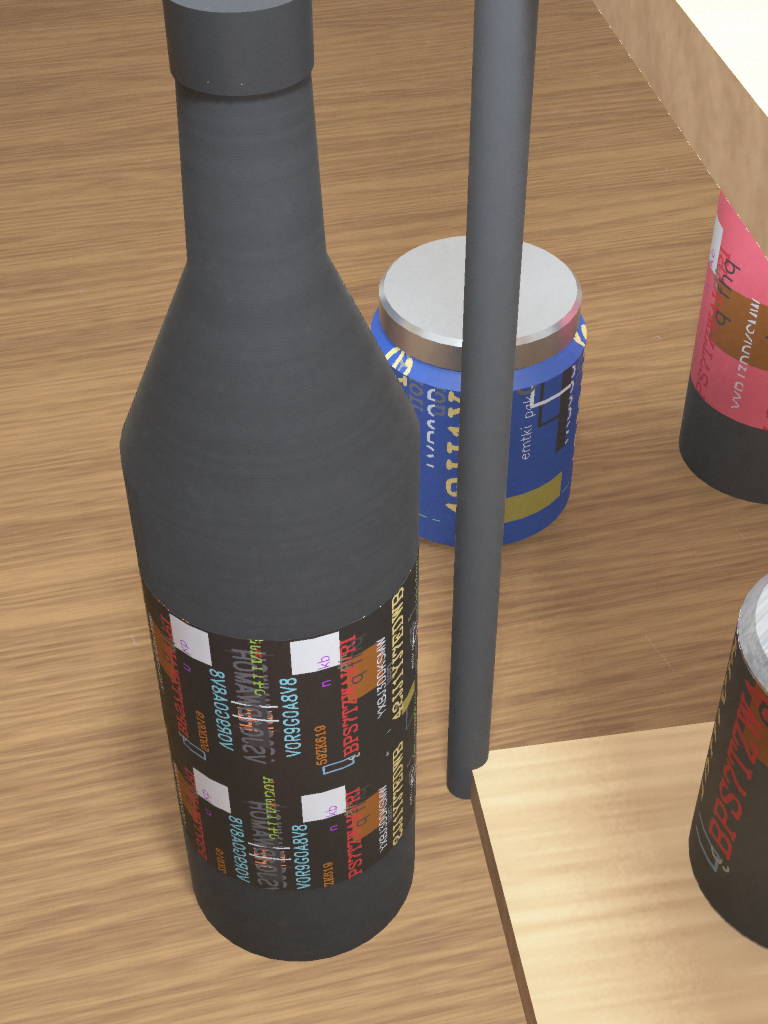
(1) Judge whether the spot at (59, 147) lies more than 80 inches away from the camera. Yes or no?
Solution: no
(2) In the actual world, the bottle located at (275, 517) is how far from the spot at (730, 542)? No need to be exact.
Solution: 13 inches
(3) As seen in the photo, which lies farther from the camera: the spot at (629, 697) or the bottle located at (275, 517)?
Solution: the spot at (629, 697)
(4) Let me know the depth of the spot at (730, 542). No need to be exact.
Solution: 24 inches
(5) what is distance of the spot at (558, 877) to the camera
No need to be exact.
Solution: 18 inches
